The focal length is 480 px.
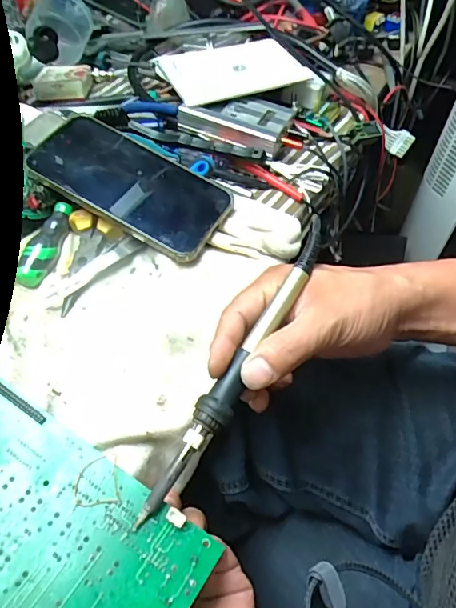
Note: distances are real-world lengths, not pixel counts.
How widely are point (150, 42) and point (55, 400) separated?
427 mm

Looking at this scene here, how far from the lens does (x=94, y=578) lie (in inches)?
9.97

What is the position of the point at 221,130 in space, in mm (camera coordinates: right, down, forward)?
(-7, -166, 459)

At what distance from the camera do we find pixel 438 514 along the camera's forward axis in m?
0.35

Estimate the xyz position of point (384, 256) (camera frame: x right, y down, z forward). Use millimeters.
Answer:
(261, -79, 801)

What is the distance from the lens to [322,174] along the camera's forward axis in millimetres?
468

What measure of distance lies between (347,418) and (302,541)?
112 mm

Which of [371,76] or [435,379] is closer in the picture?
[435,379]

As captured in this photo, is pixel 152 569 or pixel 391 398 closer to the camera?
pixel 152 569

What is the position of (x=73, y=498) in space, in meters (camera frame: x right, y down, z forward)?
(-0.088, 0.111, 0.274)

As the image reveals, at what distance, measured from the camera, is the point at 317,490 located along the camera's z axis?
0.39 metres

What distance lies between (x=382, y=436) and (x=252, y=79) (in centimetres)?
36.9

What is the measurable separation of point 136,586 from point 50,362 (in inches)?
5.87

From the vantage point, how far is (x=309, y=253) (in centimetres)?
31.3

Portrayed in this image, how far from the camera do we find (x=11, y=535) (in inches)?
10.19

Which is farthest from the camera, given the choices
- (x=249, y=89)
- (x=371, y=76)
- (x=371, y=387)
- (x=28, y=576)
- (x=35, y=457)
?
(x=371, y=76)

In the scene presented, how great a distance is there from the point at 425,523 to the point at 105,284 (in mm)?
295

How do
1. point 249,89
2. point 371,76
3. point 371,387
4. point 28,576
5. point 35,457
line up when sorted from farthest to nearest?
1. point 371,76
2. point 249,89
3. point 371,387
4. point 35,457
5. point 28,576

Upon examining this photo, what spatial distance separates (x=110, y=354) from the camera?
33.4cm

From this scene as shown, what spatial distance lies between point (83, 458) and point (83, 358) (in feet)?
0.24

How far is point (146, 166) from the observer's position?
15.31 inches

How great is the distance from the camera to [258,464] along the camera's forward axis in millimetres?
388

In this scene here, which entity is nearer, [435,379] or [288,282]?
[288,282]
